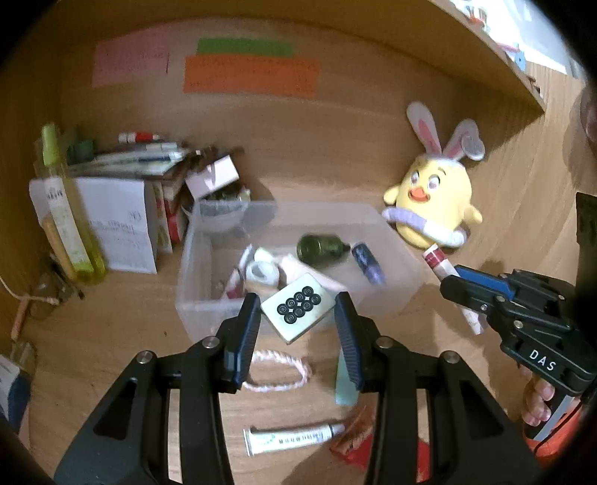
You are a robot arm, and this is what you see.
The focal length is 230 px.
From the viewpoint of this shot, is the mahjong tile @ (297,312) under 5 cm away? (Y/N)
N
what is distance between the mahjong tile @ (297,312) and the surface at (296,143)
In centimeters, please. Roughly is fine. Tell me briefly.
Roughly 32 cm in a straight line.
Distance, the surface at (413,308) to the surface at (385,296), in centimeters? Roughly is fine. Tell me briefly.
Somewhere around 10 cm.
